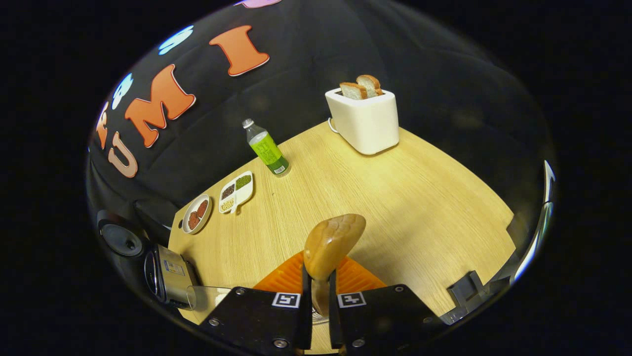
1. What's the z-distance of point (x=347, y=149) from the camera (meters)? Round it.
About 0.45 m from the camera.
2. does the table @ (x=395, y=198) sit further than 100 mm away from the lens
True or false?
true
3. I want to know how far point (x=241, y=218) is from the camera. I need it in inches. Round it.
The camera is 16 in from point (x=241, y=218).
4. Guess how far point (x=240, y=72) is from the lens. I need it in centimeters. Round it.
That's 39 cm.
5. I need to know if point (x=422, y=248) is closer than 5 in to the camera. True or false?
false
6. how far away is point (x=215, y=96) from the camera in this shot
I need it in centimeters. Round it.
I'd say 42 cm.
